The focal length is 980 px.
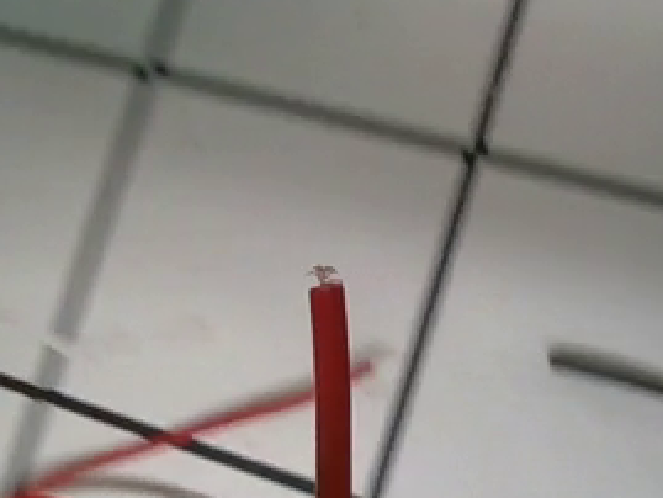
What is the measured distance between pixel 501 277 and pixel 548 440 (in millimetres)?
44

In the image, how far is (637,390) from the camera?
0.831 ft

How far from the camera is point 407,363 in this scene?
0.264 m

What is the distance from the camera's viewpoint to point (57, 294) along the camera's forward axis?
28.4 centimetres

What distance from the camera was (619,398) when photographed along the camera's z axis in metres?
0.254

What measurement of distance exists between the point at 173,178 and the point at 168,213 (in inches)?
0.40

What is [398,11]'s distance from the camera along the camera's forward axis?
0.917 ft

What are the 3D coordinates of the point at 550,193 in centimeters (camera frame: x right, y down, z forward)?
(5.9, -1.5, 26.4)

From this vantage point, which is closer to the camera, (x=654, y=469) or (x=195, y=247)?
(x=654, y=469)

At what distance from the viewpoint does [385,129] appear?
10.83 inches

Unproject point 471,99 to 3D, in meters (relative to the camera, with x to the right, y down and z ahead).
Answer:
(0.039, -0.042, 0.272)

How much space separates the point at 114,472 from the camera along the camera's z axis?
27.3 cm

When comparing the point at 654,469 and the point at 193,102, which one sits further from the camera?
the point at 193,102

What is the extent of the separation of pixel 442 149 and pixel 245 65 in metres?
0.063

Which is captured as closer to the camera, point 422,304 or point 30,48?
point 422,304

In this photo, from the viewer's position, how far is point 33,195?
0.953 ft

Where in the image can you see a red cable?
(329,412)

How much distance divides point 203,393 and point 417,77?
10.7 cm
